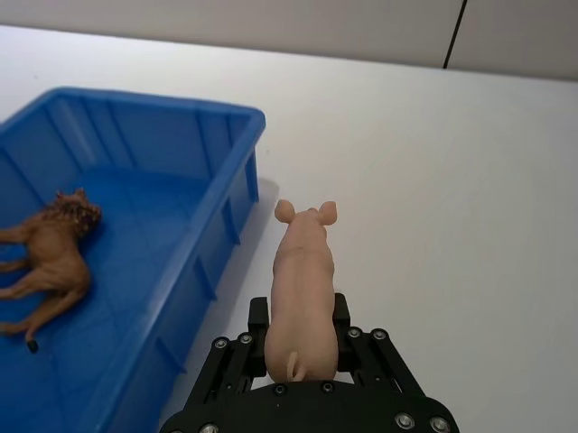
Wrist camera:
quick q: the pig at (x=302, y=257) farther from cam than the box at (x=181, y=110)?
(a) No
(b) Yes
(a) No
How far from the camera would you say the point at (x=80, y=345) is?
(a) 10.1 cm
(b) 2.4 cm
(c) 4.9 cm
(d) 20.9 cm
(d) 20.9 cm
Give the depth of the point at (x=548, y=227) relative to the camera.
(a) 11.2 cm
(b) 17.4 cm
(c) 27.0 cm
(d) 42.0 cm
(c) 27.0 cm
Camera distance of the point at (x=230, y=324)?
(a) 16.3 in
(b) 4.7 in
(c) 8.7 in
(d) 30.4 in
(c) 8.7 in
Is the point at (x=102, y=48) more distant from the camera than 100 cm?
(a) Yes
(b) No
(b) No
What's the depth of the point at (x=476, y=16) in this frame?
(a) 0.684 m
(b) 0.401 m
(b) 0.401 m
